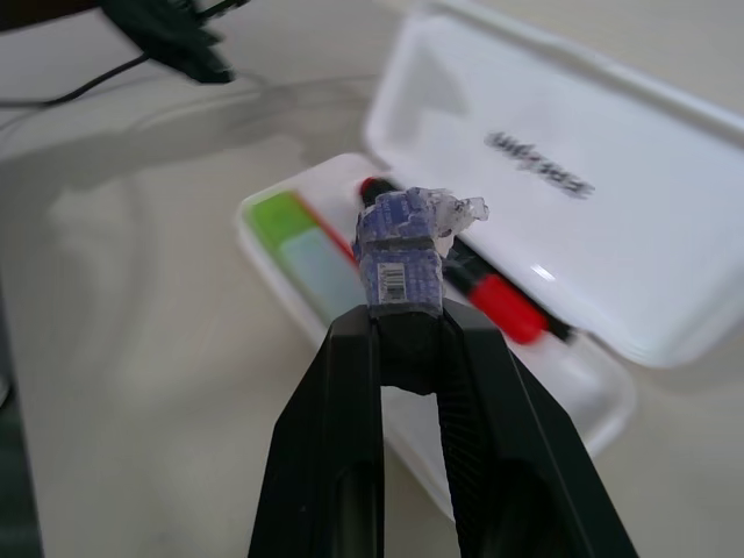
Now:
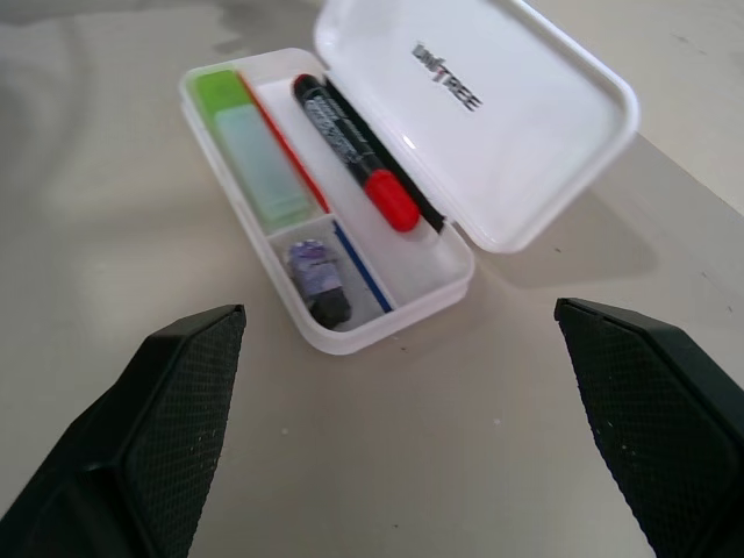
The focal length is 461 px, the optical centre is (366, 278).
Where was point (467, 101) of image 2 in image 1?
[576, 188]
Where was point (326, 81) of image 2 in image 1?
[393, 183]
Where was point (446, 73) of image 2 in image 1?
[540, 160]
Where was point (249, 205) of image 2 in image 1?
hidden
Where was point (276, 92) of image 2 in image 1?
[338, 205]
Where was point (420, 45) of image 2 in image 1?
[498, 133]
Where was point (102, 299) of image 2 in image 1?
[199, 507]
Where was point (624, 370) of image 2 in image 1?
on the gripper
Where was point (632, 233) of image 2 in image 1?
out of view
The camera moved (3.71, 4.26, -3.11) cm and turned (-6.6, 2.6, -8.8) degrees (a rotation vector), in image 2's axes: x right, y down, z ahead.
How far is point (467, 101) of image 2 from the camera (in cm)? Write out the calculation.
Same point in image 1: (576, 188)
Lens distortion: small
With the camera's turn undone = (576, 188) rotated by (6.6, -2.6, 8.8) degrees = (572, 166)
Disparity in x = 572 - 467 = 105 px
Pixels from centre = 572 - 366 = 206 px
Depth = (focal length * move right - pixels from centre * move ahead) / disparity = (461 * 3.71 - 206 * (-3.11)) / 105 = (1710.31 - (-640.66)) / 105 = 2350.97 / 105 = 22.4 cm
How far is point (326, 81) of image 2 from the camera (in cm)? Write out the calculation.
Same point in image 1: (393, 183)
Lens distortion: small
With the camera's turn undone = (393, 183) rotated by (6.6, -2.6, 8.8) degrees = (391, 130)
Disparity in x = 391 - 326 = 65 px
Pixels from centre = 391 - 366 = 25 px
Depth = (focal length * move right - pixels from centre * move ahead) / disparity = (461 * 3.71 - 25 * (-3.11)) / 65 = (1710.31 - (-77.75)) / 65 = 1788.06 / 65 = 27.5 cm
